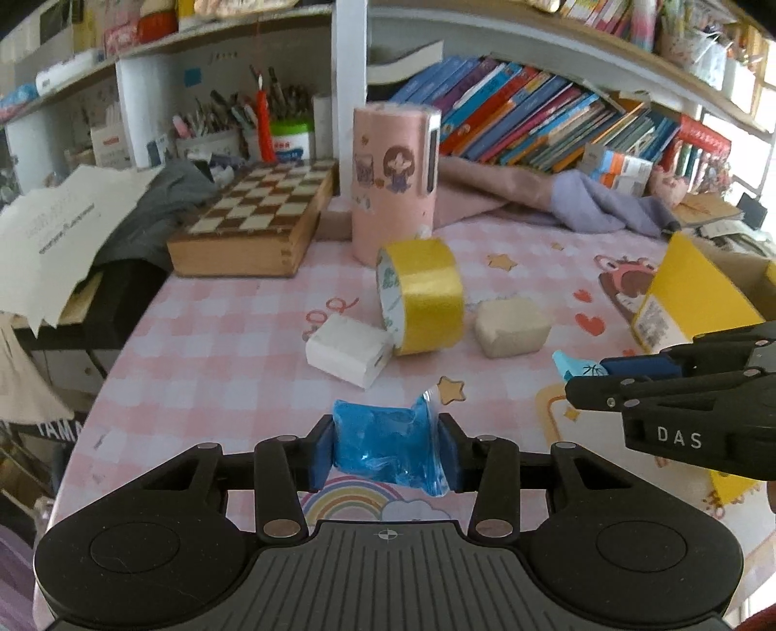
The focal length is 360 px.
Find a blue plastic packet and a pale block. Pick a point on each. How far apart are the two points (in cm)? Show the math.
Blue plastic packet: pixel (392, 445), depth ≈ 13.3 cm
Pale block: pixel (510, 327), depth ≈ 27.6 cm
Gap across the image ≈ 10.6 cm
Depth gap = 27.6 − 13.3 = 14.3 cm
Total distance = √(gap across the image² + depth gap²) = √(10.6² + 14.3²) = 17.8 cm
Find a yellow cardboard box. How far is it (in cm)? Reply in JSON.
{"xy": [685, 301], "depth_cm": 23.9}
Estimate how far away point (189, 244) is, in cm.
33.1
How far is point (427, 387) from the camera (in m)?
0.263
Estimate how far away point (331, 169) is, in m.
0.493
